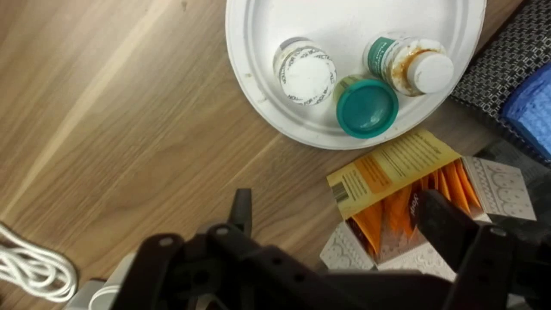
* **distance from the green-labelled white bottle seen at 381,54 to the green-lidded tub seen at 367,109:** 4 centimetres
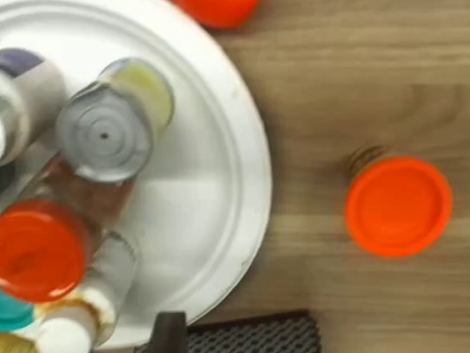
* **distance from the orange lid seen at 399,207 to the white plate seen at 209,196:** 11 centimetres
